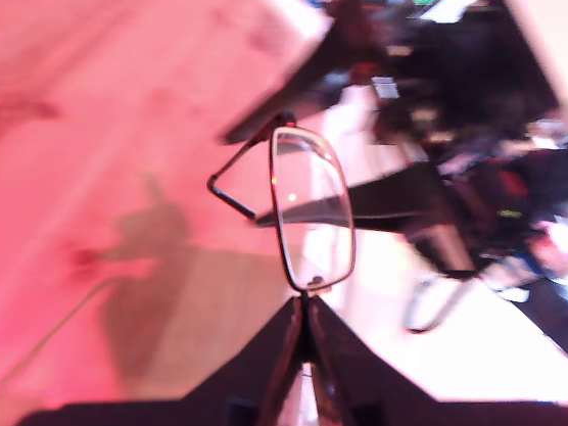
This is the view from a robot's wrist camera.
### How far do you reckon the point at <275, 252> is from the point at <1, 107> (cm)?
21.5 cm

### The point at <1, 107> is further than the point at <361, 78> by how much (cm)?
5.2 cm

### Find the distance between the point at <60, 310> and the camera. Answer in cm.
25.2 cm

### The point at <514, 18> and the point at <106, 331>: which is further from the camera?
the point at <106, 331>

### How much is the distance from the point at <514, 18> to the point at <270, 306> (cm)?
25.5 cm

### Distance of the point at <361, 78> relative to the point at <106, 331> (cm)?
19.5 cm

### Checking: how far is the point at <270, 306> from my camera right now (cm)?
35.4 cm

